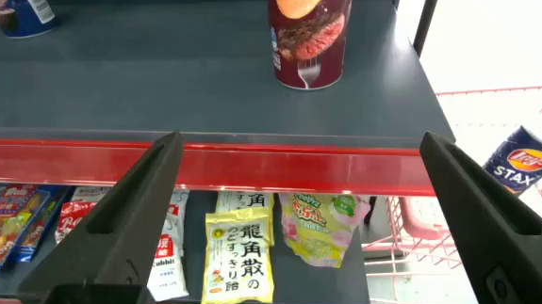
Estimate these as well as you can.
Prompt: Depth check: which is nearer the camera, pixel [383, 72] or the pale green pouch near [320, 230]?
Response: pixel [383, 72]

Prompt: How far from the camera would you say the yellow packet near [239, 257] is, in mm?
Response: 570

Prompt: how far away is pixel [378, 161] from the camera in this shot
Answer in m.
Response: 0.228

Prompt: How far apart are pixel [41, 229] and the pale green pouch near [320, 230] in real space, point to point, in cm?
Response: 58.3

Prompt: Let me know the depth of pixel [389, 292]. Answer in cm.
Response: 99.0

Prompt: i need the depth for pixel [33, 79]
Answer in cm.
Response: 31.9

